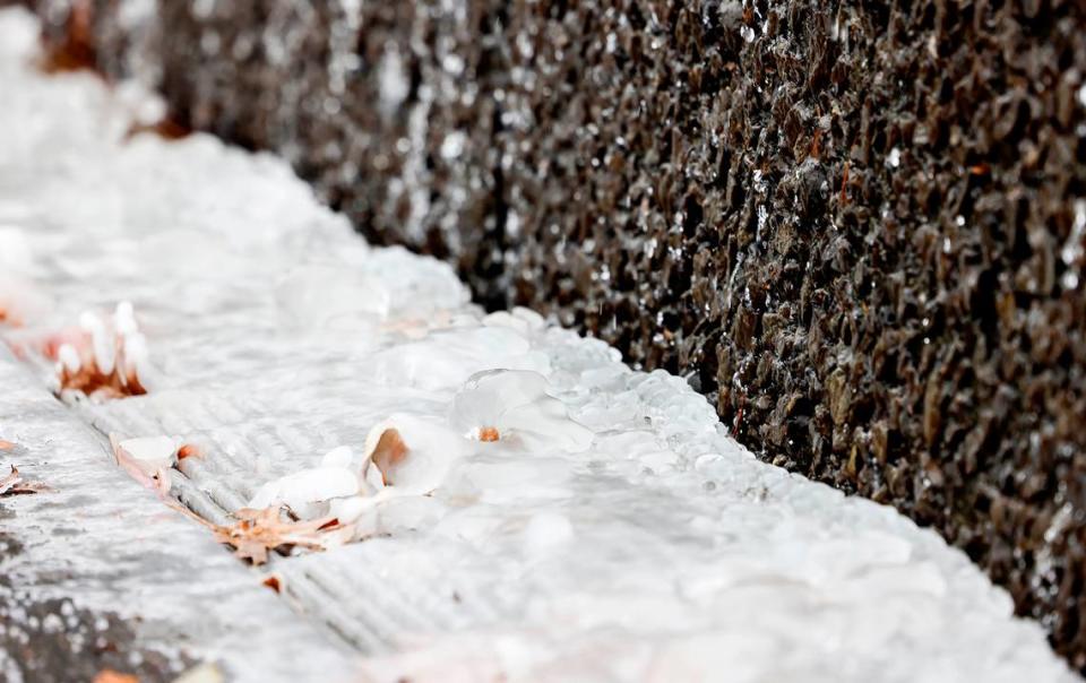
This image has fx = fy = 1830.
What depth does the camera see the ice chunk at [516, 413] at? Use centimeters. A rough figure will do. 112 cm
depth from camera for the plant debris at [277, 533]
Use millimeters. 1039 mm
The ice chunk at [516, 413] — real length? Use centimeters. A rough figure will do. 9 cm
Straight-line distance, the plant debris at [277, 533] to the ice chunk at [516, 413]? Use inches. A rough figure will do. 7 in
